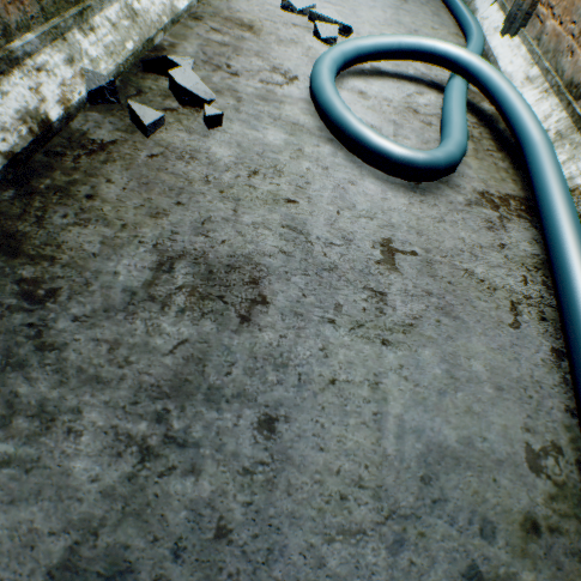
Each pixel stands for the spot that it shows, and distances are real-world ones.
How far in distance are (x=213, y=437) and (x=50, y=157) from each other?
820 millimetres

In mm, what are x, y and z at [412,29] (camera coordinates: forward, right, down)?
(2215, 710, -1501)

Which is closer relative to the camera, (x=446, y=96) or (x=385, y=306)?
(x=385, y=306)

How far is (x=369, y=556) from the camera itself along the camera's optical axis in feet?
1.84

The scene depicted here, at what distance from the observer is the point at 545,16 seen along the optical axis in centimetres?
183

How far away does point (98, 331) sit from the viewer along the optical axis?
2.35 feet

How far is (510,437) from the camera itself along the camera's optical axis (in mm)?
719

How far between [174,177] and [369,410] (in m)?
0.75

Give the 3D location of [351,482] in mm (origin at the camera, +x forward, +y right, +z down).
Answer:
(622, 102, 317)

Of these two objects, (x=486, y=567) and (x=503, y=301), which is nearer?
(x=486, y=567)

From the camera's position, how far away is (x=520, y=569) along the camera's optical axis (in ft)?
1.91

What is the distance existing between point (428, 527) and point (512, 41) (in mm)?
2449

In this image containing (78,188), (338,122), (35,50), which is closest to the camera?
(78,188)

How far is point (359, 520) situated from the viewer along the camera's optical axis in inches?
23.2

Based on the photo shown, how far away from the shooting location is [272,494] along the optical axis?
0.59 m

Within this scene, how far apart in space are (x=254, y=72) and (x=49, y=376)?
4.31 feet

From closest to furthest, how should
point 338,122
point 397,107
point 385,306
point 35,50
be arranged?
1. point 385,306
2. point 35,50
3. point 338,122
4. point 397,107

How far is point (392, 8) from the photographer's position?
2393mm

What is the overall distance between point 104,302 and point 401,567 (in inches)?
26.9

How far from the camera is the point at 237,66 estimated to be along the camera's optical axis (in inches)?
58.8

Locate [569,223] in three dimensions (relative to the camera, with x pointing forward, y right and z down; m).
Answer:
(1.01, 0.75, -0.18)

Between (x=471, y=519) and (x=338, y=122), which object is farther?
(x=338, y=122)

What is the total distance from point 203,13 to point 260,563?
2056 millimetres
